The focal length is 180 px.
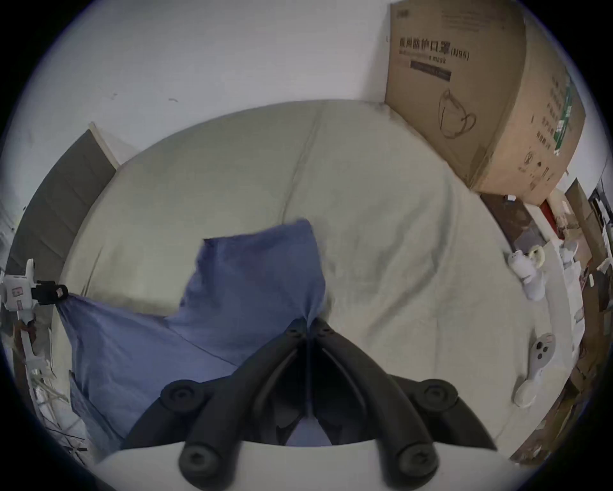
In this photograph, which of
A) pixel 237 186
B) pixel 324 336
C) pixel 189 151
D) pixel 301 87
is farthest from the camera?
pixel 301 87

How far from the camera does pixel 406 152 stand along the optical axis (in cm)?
33.4

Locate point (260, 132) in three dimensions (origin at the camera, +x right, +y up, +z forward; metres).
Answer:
(-0.125, 0.307, 0.420)

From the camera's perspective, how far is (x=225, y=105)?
1.860 ft

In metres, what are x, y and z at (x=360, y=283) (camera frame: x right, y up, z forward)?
(0.062, -0.043, 0.198)

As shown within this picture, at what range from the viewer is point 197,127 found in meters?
0.56

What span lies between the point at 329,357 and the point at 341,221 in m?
0.20

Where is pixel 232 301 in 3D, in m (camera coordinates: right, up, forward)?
(-0.082, -0.061, 0.185)

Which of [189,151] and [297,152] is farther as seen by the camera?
[189,151]

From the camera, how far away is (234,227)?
0.25 m

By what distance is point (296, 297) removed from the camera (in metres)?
0.18

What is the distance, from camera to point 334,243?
0.743 feet

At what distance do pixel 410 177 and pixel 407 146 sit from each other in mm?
139

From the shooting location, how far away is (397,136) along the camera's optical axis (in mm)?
379

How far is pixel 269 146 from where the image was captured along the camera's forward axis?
368mm

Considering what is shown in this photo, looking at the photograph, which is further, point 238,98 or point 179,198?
point 238,98

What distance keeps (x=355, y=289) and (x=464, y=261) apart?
0.571 feet

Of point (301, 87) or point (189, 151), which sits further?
point (301, 87)

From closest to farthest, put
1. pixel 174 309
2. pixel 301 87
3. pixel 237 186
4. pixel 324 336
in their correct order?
1. pixel 324 336
2. pixel 174 309
3. pixel 237 186
4. pixel 301 87

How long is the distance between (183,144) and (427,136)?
2.575 ft

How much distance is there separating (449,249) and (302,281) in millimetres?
213

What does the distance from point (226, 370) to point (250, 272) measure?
0.11m

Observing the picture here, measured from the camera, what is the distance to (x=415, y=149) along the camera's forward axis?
13.50 inches
